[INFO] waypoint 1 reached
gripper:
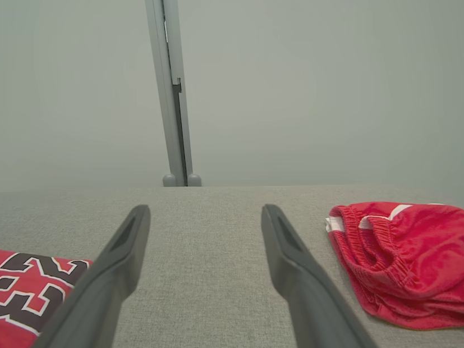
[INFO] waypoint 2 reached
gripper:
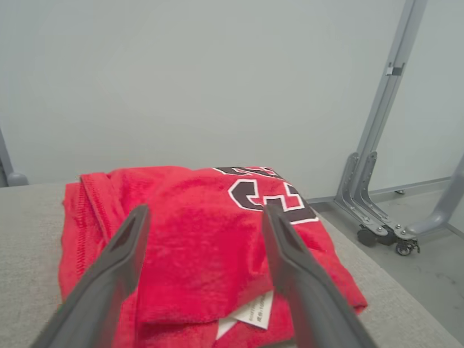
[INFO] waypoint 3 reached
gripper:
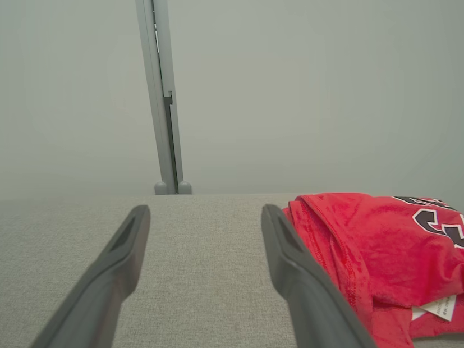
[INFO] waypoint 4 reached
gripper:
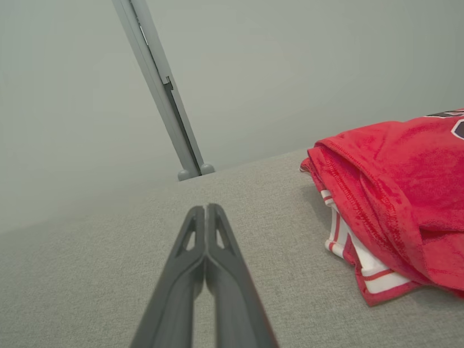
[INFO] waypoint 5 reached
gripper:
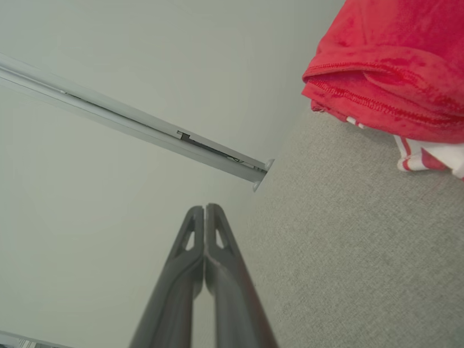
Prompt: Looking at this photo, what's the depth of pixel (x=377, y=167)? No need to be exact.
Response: 24 cm

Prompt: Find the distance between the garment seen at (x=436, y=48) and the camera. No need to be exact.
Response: 17 cm

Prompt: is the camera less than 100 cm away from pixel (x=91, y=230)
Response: yep

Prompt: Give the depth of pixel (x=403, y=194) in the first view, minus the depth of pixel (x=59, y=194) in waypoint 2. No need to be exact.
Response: 13 cm

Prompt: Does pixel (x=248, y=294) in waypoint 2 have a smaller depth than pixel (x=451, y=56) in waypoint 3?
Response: yep

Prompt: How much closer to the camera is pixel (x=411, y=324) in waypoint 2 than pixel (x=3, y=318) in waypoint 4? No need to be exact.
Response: 8 cm

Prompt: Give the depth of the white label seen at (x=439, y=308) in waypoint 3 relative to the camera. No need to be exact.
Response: 26 cm

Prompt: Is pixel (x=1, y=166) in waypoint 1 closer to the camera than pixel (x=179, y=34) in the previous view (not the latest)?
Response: nope

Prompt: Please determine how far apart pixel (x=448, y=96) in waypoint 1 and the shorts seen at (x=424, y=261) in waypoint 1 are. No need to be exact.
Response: 63 cm

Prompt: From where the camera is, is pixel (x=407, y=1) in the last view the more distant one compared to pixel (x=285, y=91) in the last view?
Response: nope

